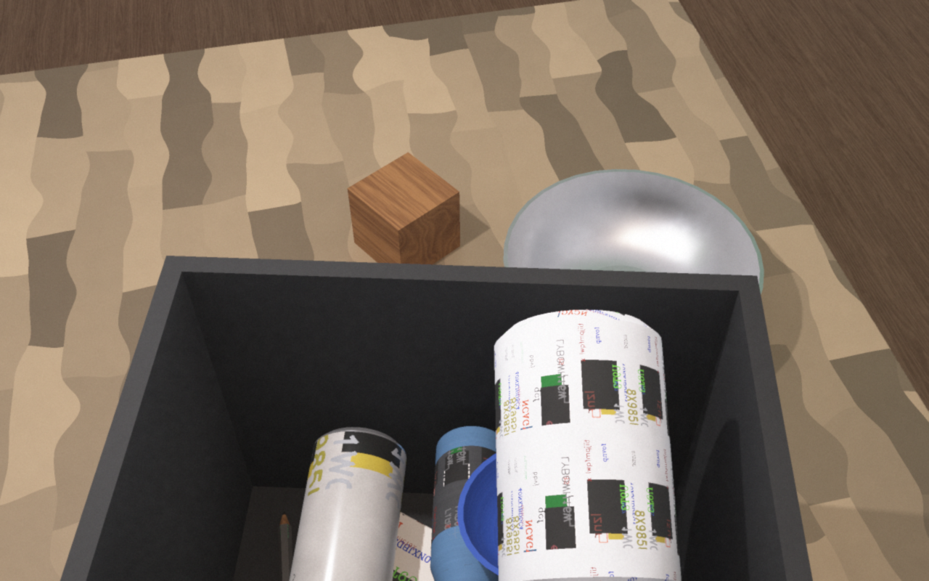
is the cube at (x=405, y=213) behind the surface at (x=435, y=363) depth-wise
Yes
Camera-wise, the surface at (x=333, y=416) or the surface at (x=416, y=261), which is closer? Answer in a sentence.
That would be the surface at (x=333, y=416).
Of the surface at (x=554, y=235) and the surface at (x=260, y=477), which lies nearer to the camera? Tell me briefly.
Going with the surface at (x=260, y=477).
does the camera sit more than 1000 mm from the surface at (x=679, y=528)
No
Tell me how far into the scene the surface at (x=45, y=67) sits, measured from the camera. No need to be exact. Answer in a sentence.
The camera is 2413 mm from the surface at (x=45, y=67).
